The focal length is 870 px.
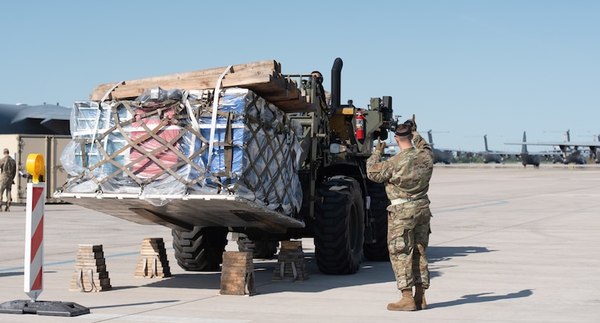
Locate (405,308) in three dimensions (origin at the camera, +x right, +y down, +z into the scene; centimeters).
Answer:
(108, 151, 895)

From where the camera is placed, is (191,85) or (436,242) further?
(436,242)

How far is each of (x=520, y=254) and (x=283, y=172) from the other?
19.0 feet

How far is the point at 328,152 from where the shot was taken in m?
12.7

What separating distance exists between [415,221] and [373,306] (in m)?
1.05

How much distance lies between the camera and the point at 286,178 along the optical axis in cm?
1084

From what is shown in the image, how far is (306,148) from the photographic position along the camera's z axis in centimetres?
1189

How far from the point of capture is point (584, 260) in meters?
13.7

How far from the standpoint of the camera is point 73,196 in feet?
32.7

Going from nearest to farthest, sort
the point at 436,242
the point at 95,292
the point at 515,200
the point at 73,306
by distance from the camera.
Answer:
the point at 73,306 → the point at 95,292 → the point at 436,242 → the point at 515,200

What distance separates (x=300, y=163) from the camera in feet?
38.1

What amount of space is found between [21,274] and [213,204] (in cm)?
401

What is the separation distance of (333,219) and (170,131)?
9.40 feet

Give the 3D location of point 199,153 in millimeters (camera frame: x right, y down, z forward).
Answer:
(-1100, -86, 9540)

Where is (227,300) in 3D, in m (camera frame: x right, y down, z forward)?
(-0.81, 1.55, 9.72)

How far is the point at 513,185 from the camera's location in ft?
159

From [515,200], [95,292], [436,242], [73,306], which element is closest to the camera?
[73,306]

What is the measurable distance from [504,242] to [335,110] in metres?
5.32

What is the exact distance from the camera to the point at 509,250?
1539 cm

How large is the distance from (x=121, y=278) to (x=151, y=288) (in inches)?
47.5

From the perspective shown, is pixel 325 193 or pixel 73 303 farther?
pixel 325 193

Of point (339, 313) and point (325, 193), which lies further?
point (325, 193)

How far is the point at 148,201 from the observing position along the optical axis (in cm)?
964
